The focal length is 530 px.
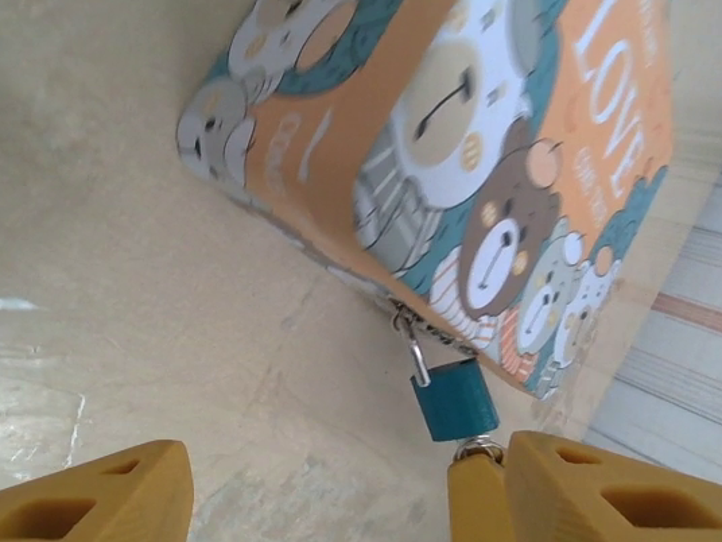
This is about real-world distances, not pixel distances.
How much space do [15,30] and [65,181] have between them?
0.114ft

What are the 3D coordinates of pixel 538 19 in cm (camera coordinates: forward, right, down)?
(12.4, 4.1, -5.9)

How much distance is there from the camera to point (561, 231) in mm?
177

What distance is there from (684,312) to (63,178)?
0.766 m

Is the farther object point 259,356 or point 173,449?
point 259,356

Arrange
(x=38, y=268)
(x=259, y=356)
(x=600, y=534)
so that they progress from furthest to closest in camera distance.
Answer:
(x=259, y=356) > (x=38, y=268) > (x=600, y=534)

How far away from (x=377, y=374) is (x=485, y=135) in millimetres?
160

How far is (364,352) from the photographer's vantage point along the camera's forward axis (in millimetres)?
246

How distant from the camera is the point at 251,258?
17.9cm

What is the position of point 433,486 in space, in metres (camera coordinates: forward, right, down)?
(0.354, 0.048, 0.144)

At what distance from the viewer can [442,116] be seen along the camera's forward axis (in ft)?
0.363

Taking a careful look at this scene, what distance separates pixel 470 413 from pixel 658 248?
497mm

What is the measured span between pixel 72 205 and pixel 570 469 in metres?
0.126

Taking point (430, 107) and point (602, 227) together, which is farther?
point (602, 227)

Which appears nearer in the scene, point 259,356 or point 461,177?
point 461,177

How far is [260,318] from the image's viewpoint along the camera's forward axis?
7.54 inches

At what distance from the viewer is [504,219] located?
0.144m

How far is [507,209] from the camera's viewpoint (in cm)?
14.4

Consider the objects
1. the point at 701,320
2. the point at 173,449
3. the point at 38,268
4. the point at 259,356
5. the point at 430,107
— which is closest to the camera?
the point at 173,449

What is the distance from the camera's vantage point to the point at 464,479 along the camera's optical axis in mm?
184

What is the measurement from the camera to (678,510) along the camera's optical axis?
71 mm

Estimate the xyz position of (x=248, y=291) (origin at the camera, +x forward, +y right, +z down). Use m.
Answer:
(0.183, -0.039, 0.007)

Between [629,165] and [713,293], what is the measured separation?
61.2 centimetres
